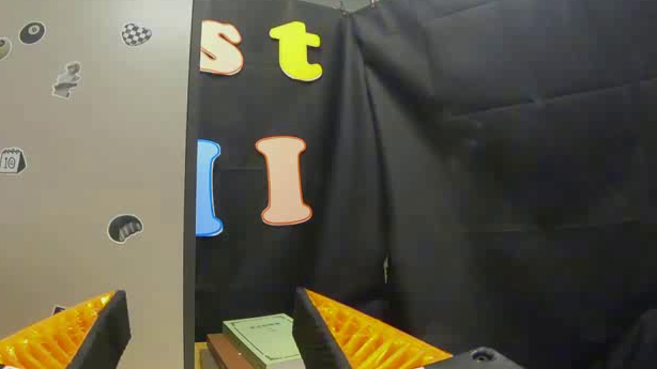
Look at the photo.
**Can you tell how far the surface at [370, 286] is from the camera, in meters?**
0.972 meters

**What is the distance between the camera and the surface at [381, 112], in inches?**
39.4 inches

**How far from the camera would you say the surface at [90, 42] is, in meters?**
0.356 meters

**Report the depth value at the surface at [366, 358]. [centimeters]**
10.2 centimeters

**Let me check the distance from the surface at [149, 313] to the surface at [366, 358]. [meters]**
0.407 meters

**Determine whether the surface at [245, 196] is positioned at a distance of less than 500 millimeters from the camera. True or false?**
False

